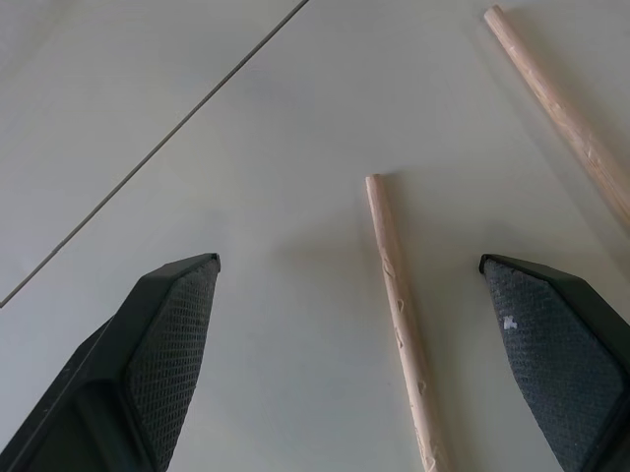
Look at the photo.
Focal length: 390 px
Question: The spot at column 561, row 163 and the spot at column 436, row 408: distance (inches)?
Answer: 2.9 in

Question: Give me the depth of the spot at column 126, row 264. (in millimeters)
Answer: 132 mm

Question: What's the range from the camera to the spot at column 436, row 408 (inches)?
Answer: 3.9 in

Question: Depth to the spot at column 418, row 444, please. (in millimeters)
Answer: 100 mm

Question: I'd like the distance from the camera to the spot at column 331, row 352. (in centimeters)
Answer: 10.8 cm

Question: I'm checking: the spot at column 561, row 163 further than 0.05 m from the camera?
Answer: Yes

